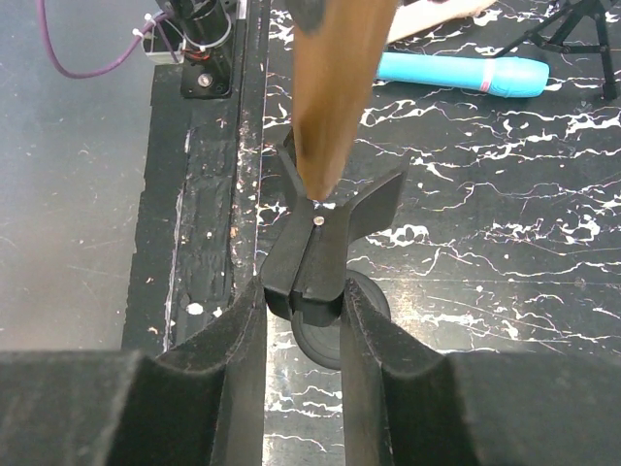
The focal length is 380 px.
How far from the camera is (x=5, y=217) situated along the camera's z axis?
50.0 cm

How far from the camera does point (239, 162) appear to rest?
49.0cm

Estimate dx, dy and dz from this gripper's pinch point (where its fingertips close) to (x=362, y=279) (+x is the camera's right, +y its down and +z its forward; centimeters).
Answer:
(6.0, 2.8, 28.3)

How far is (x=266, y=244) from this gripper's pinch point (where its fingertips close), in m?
0.312

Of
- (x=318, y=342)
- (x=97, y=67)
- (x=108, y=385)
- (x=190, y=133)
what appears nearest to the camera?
(x=108, y=385)

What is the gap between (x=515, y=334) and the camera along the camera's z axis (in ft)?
1.336

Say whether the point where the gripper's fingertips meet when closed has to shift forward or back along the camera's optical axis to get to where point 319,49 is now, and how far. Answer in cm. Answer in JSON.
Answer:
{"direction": "back", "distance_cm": 3.0}

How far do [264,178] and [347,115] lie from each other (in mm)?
340

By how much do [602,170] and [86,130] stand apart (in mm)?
657

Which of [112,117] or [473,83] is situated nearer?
[473,83]

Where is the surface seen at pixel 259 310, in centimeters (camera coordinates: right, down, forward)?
(-1.5, 2.1, 10.9)

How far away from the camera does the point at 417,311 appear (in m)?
0.422

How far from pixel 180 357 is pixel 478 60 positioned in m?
0.496

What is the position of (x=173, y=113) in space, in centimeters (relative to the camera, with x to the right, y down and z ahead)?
(-18.6, -16.7, 51.1)

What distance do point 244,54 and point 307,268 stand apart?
19.03 inches

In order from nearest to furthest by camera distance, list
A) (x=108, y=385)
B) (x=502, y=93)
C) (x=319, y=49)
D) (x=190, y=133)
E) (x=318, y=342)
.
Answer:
(x=108, y=385) < (x=319, y=49) < (x=318, y=342) < (x=502, y=93) < (x=190, y=133)

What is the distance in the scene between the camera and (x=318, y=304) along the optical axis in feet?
0.414

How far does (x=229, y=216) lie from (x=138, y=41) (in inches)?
11.91

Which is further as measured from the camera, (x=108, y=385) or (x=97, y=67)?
(x=97, y=67)

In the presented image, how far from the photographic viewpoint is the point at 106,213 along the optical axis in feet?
1.596

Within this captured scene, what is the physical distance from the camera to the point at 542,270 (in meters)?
0.420

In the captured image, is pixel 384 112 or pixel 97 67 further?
pixel 97 67

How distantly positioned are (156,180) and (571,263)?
0.505 meters

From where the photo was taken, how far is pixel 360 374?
0.255 feet

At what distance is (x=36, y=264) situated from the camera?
48.0 centimetres

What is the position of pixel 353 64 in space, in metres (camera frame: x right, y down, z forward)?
(0.014, -0.057, 0.124)

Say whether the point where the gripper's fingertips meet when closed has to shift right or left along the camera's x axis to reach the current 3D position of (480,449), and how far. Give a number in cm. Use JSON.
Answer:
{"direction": "right", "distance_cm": 1.6}
